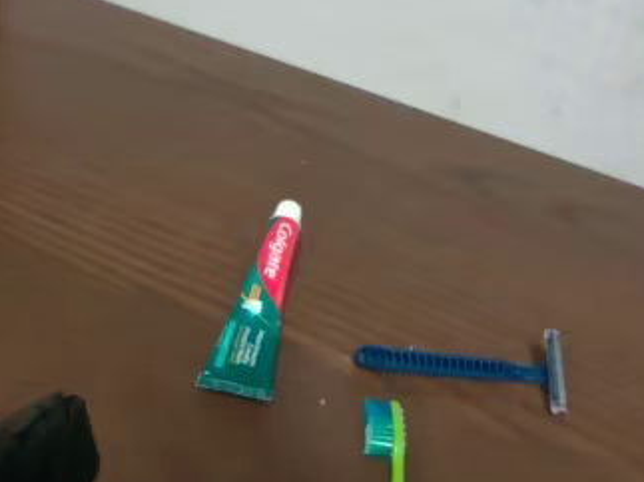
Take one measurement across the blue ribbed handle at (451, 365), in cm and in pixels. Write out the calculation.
True span ≈ 10.6 cm
Endpoints: (355, 356), (546, 374)
Span in the image = √((546 − 355)² + (374 − 356)²) = 192 px
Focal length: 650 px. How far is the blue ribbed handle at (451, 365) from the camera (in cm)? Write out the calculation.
Depth = focal length × true span ÷ span in the image = 650 × 10.6 ÷ 192 = 35.9 cm
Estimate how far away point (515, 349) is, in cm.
37.4
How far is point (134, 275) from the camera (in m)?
0.345
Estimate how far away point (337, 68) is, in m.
0.631
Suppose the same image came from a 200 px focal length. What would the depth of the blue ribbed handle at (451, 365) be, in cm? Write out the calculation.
Depth = focal length × true span ÷ span in the image = 200 × 10.6 ÷ 192 = 11.0 cm
